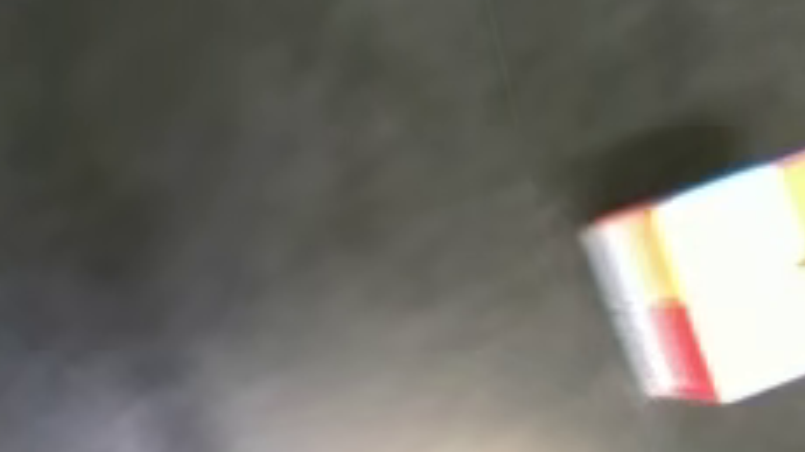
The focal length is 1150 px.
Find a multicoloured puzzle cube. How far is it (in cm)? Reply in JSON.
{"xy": [761, 271], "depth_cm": 27.6}
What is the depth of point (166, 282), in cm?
31.6
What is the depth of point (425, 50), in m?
0.323
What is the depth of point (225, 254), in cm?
31.8
